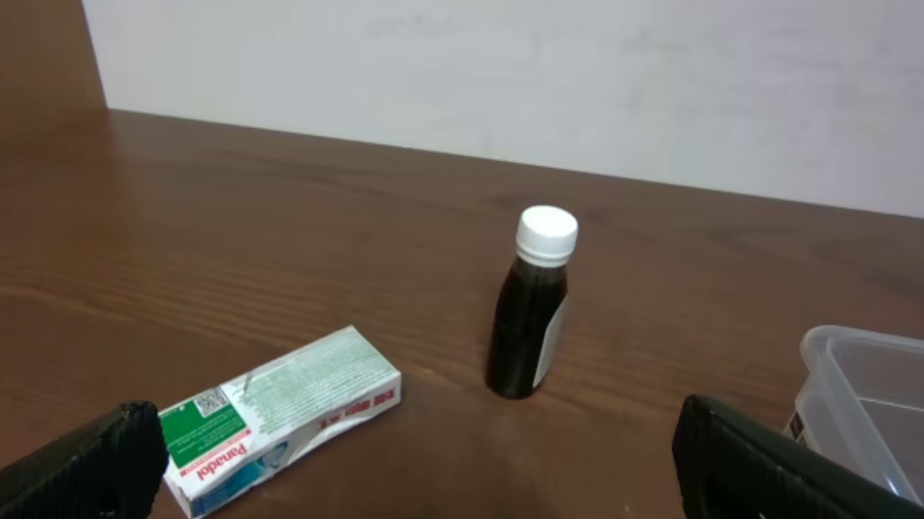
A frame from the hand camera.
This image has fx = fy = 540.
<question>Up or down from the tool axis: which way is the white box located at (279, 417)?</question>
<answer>Down.</answer>
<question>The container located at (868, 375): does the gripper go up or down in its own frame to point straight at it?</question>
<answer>Down.</answer>
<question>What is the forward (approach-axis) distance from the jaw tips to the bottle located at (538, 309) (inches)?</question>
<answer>Roughly 6.7 inches.</answer>
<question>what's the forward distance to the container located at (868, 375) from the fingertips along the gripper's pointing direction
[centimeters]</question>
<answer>Roughly 9.9 centimeters.</answer>
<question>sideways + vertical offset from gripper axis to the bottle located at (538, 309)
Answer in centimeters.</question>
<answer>Right: 7.0 centimeters, then down: 8.9 centimeters.</answer>
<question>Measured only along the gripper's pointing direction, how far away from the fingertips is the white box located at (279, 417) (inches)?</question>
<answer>Roughly 4.9 inches.</answer>
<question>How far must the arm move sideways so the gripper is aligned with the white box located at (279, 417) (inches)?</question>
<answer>Left: 2.4 inches.</answer>
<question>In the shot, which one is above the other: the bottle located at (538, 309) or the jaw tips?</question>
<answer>The bottle located at (538, 309).</answer>
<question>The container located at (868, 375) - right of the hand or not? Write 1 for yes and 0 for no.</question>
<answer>1</answer>
